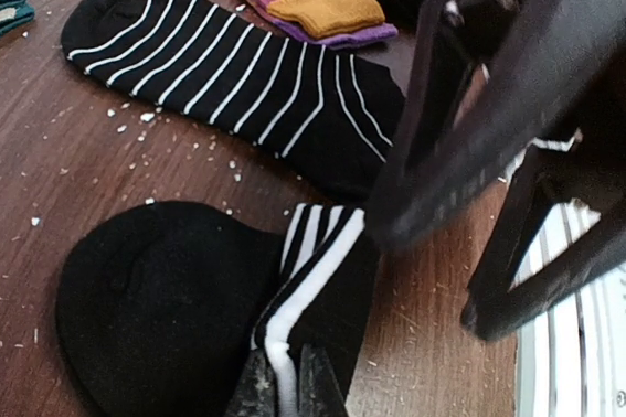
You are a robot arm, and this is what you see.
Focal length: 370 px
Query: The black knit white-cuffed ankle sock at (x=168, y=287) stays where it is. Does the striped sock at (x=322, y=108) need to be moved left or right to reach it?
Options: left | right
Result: left
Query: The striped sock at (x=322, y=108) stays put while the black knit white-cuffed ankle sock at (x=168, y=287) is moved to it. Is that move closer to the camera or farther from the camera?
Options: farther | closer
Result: farther
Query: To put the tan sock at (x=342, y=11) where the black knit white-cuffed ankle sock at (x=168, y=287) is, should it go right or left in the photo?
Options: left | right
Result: left
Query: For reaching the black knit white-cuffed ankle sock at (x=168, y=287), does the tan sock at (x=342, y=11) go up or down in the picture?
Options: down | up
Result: down
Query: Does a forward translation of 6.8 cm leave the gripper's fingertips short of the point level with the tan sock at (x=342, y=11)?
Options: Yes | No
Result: Yes
